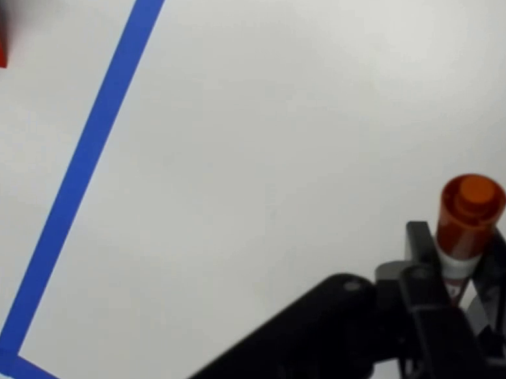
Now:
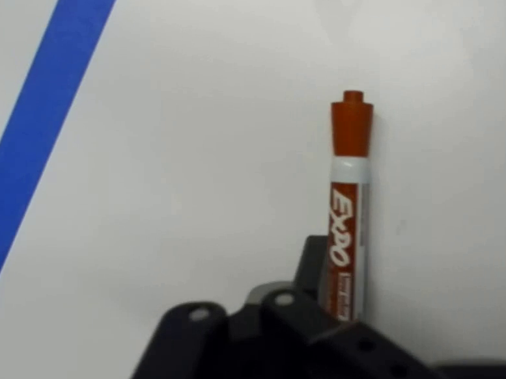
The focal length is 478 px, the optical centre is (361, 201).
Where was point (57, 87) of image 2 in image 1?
[95, 138]
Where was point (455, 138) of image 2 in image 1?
[299, 167]
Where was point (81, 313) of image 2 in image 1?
[106, 258]
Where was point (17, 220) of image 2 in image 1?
[75, 207]
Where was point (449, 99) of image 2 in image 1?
[295, 145]
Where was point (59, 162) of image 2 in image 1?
[96, 177]
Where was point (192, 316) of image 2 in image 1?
on the gripper
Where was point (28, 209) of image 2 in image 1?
[81, 201]
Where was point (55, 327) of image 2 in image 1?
[93, 265]
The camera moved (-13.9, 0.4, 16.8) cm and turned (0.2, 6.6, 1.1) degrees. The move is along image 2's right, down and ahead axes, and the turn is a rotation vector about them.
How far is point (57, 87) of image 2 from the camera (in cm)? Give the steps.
Match in image 1: (95, 138)
Lens distortion: small
Corrected for the turn = (95, 138) rotated by (-0.2, -6.6, -1.1) degrees = (16, 141)
Parallax in y = 141 - 87 = 54 px
Pixels from centre = 141 - 201 = -60 px
Depth = (focal length × move down - pixels from centre × move ahead) / parallax = (478 × 0.4 - (-60) × 16.8) / 54 = (191.2 - (-1008)) / 54 = 1199.2 / 54 = 22.2 cm
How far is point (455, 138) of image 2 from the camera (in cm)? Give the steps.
Match in image 1: (299, 167)
Lens distortion: small
Corrected for the turn = (299, 167) rotated by (-0.2, -6.6, -1.1) degrees = (241, 170)
Parallax in x = 241 - 455 = -214 px
Pixels from centre = 241 - 361 = -120 px
Depth = (focal length × move right - pixels from centre × move ahead) / parallax = (478 × (-13.9) - (-120) × 16.8) / (-214) = (-6644.2 - (-2016)) / (-214) = -4628.2 / (-214) = 21.6 cm
